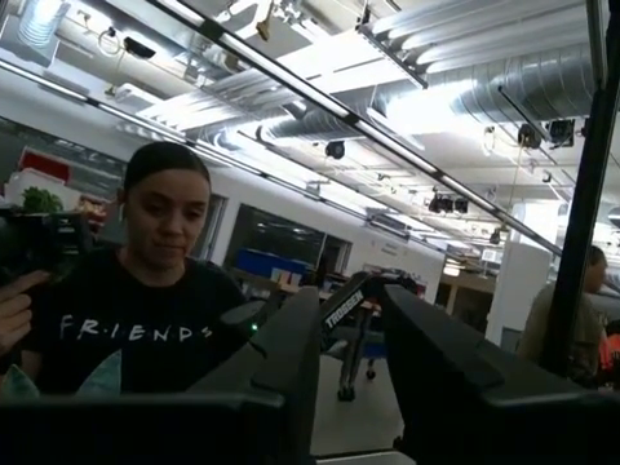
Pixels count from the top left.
camera to the point at [547, 107] distance pls Answer: 2.74 meters.
closer to camera: the point at [297, 216] or the person seen at [138, 304]? Answer: The person seen at [138, 304].
If you measured from the camera, how much farther would the point at [297, 30] be than the point at [556, 74]? Answer: 0.52 meters.
How far away does the point at [451, 40] sit from the point where this was shot? Answer: 2.70 meters.
